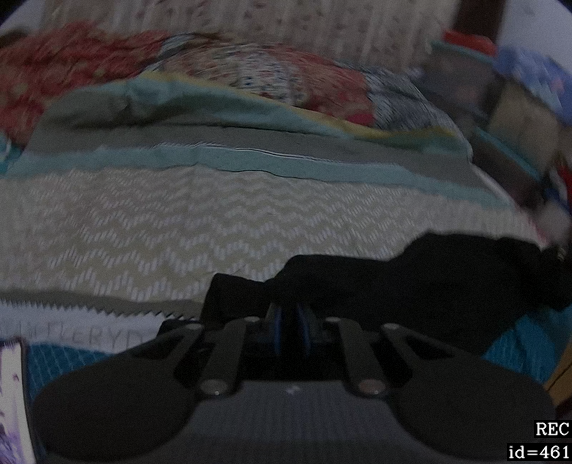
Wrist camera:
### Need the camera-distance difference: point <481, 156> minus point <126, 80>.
15.8 inches.

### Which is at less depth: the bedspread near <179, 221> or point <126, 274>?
Point <126, 274>.

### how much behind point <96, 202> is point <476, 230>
6.6 inches.

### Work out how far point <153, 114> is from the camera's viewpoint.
19.9 inches.

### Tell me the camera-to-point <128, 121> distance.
19.5 inches.

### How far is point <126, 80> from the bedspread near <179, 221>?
20.4 inches.

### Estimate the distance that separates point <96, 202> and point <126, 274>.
6.1 inches.

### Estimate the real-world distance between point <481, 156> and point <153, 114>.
47.1 inches.

